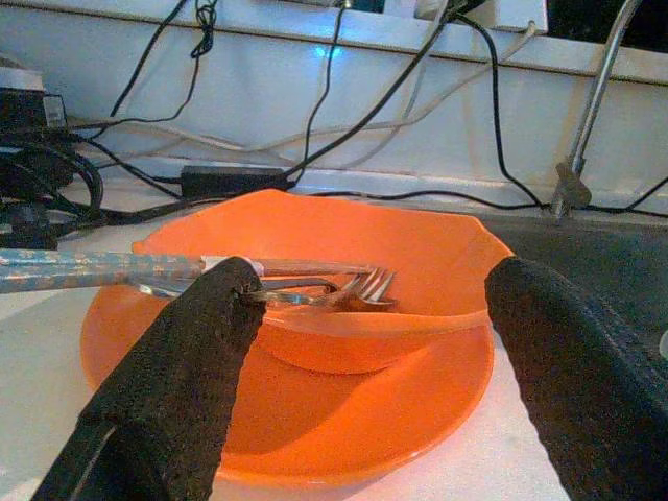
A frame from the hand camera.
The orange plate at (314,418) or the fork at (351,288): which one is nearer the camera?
the orange plate
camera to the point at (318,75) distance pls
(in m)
0.540 metres
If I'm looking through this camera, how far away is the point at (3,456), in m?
0.159 metres
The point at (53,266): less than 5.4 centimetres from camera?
no
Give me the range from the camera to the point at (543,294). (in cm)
8.2 centimetres
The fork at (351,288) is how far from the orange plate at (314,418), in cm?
8.3 centimetres
